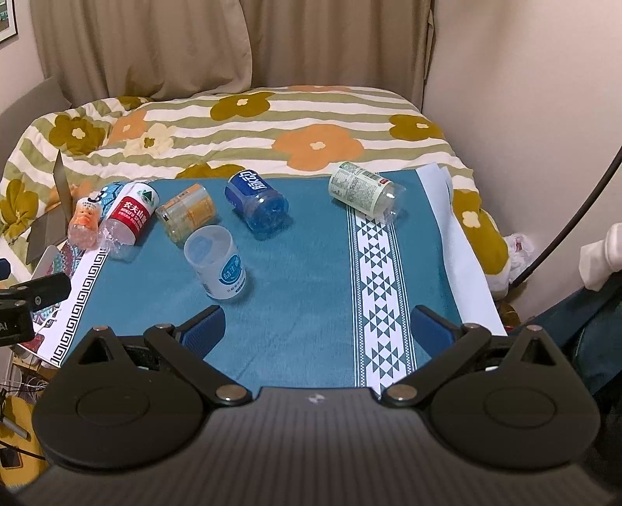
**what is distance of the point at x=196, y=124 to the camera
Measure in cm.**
103

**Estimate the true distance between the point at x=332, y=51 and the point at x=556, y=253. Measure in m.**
1.30

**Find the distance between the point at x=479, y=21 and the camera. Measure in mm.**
676

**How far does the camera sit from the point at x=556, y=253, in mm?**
568

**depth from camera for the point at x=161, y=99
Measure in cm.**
134

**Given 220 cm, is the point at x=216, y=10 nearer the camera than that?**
Yes

